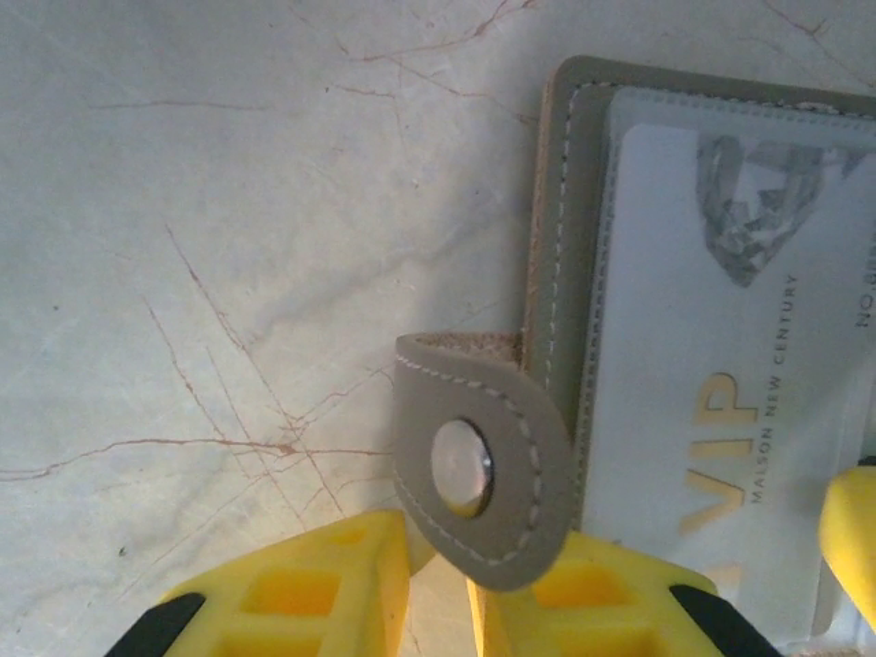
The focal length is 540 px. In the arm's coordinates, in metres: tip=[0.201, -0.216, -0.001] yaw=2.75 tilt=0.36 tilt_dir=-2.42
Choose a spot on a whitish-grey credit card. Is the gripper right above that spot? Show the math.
Whitish-grey credit card: pixel (734, 308)
Spot straight below the gripper: (434, 533)
Offset right in the picture ≈ 0.045 m
Offset up in the picture ≈ 0.039 m
Picture right, in the arm's axes = (cos(yaw), sin(yaw)) = (cos(2.75), sin(2.75)) = (-0.924, 0.382)
Picture up, in the arm's axes = (-sin(yaw), cos(yaw)) = (-0.382, -0.924)
Move = offset right · picture right + offset up · picture up = 0.045 · (-0.924, 0.382) + 0.039 · (-0.382, -0.924) = (-0.056, -0.019) m
New position = tip + move = (0.201, -0.216) + (-0.056, -0.019) = (0.145, -0.235) m
Length of the move = √((-0.056)² + (-0.019)²) = 0.059 m
Lined up (within 0.02 m)? 0.059 ≥ 0.02, so no
